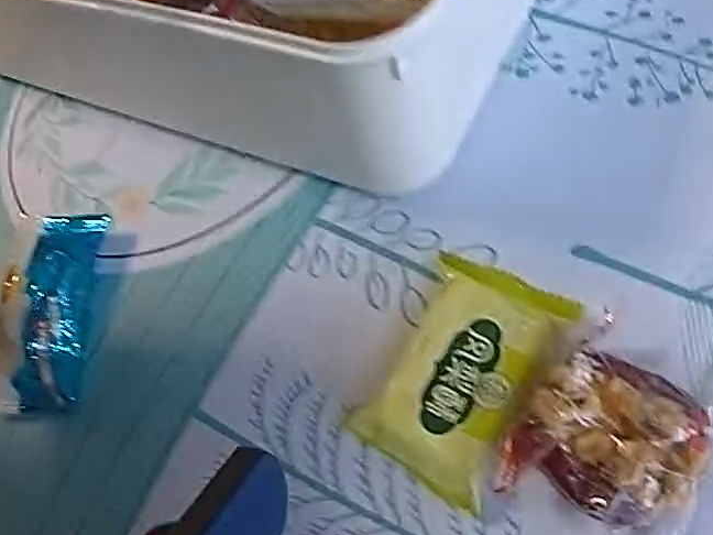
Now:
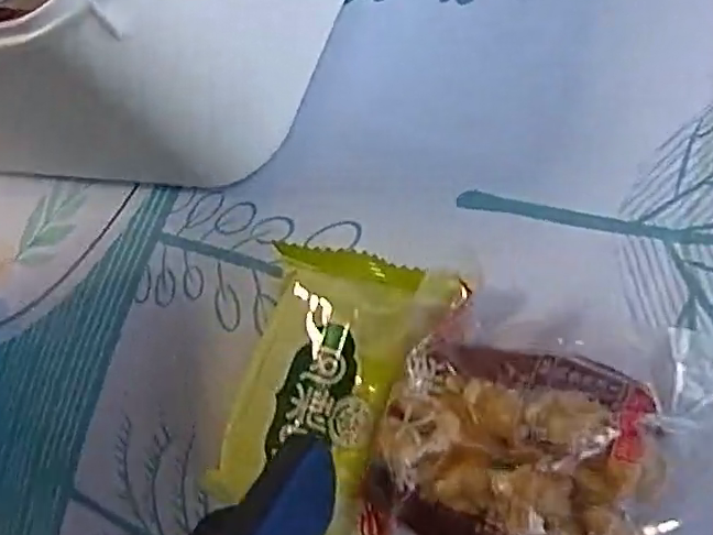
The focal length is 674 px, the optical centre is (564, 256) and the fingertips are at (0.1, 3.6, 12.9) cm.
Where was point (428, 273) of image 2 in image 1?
[561, 299]
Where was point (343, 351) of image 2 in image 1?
[492, 340]
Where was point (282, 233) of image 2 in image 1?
[431, 243]
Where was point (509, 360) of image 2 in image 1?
[630, 369]
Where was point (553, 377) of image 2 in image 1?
[656, 387]
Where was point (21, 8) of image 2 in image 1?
[290, 19]
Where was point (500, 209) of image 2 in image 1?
[601, 263]
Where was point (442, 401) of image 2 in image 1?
[592, 386]
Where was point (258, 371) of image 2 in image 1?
[421, 342]
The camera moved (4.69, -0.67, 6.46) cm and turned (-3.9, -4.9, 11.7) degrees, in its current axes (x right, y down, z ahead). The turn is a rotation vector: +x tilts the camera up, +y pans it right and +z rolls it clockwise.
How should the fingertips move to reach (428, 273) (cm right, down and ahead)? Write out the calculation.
Same point in image 1: (561, 299)
Lens distortion: small
Without the rotation = (561, 299) rotated by (3.9, 4.9, -11.7) degrees = (622, 247)
Parallax in x = 622 − 428 = 194 px
Pixels from centre = 622 − 564 = 58 px
Depth = (focal length × move right − pixels from centre × move ahead) / parallax = (674 × 4.69 − 58 × 6.46) / 194 = (3161.06 − 374.68) / 194 = 2786.38 / 194 = 14.4 cm
Right of the camera = (x − centre x) × depth / focal length = (428 − 564) × 14.4 / 674 = -2.9 cm
Down from the camera = (y − centre y) × depth / focal length = (273 − 256) × 14.4 / 674 = 0.4 cm
From the fingertips = (right, down, depth) − fingertips = (-2.9, 0.4, 14.4) − (0.1, 3.6, 12.9) = (-3.0, -3.2, 1.5) cm
If I closed now, would that point be between the fingertips? no
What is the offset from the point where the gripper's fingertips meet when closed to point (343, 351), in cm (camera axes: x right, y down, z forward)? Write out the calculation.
Same point in image 1: (492, 340)
Lens distortion: small
Without the rotation = (492, 340) rotated by (3.9, 4.9, -11.7) degrees = (563, 301)
Parallax in x = 563 − 343 = 220 px
Pixels from centre = 563 − 564 = -1 px
Depth = (focal length × move right − pixels from centre × move ahead) / parallax = (674 × 4.69 − (-1) × 6.46) / 220 = (3161.06 − (-6.46)) / 220 = 3167.52 / 220 = 14.4 cm
Right of the camera ≈ -4.9 cm
Down from the camera ≈ 2.1 cm
From the fingertips = (right, down, depth) − fingertips = (-4.9, 2.1, 14.4) − (0.1, 3.6, 12.9) = (-5.0, -1.5, 1.5) cm
If I closed now, would that point be between the fingertips? no
